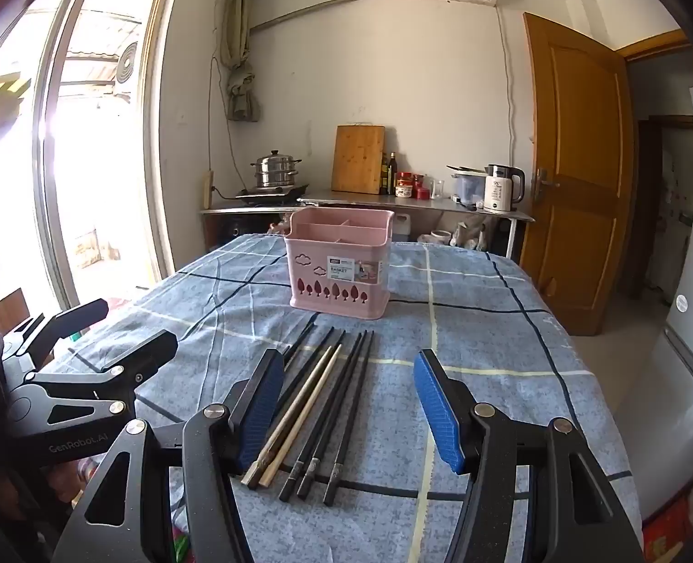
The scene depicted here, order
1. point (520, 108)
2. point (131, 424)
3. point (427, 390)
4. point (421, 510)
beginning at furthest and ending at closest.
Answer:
point (520, 108)
point (421, 510)
point (427, 390)
point (131, 424)

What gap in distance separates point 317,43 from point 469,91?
40.84 inches

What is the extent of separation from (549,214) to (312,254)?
4.635ft

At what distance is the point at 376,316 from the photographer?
1.306 feet

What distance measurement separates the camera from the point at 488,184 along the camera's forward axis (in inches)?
46.11

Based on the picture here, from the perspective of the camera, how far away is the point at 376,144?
5.057ft

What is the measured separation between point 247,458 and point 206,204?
1.710 m

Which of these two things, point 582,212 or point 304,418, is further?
point 582,212

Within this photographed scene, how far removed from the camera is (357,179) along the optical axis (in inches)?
64.43

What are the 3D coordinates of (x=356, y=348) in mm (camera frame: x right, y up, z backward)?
(12, -80, -332)

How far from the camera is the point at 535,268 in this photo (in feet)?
4.312

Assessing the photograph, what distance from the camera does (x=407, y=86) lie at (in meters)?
1.397

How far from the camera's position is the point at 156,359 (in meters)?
0.121

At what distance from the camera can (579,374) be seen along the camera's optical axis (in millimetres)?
243

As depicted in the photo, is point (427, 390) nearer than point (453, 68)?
Yes

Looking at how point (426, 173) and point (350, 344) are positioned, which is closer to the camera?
point (350, 344)

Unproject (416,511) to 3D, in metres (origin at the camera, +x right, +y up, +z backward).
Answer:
(0.050, -0.163, -0.146)

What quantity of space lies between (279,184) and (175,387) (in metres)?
1.428

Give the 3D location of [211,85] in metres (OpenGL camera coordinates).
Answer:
(-0.828, 1.210, -1.271)

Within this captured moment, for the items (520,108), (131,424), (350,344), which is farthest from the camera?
(520,108)

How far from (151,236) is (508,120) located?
219.1cm

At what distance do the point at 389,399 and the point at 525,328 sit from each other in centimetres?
24.1

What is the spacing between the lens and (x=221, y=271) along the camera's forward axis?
0.547m
